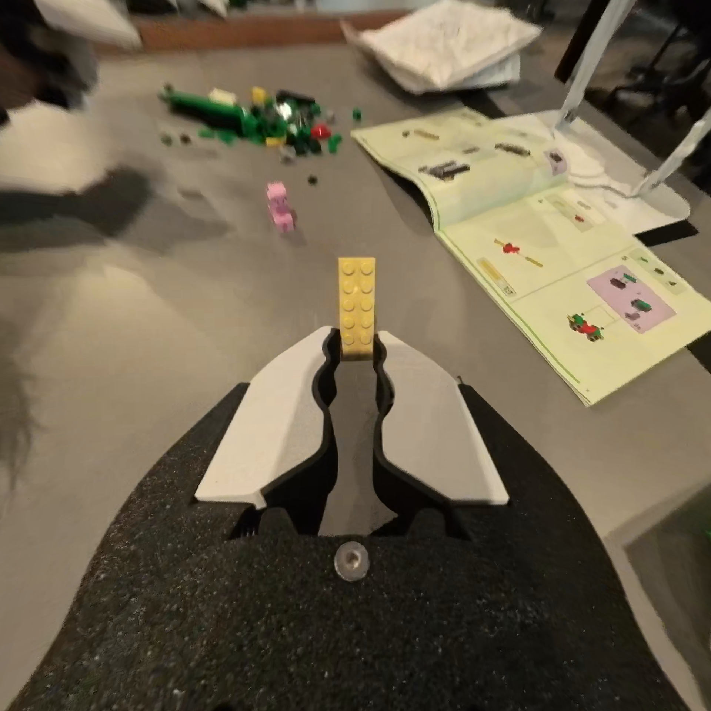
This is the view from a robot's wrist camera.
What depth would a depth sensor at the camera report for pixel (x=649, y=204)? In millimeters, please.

325

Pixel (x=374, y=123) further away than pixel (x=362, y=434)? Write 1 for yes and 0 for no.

1

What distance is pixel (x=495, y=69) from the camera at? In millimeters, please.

415

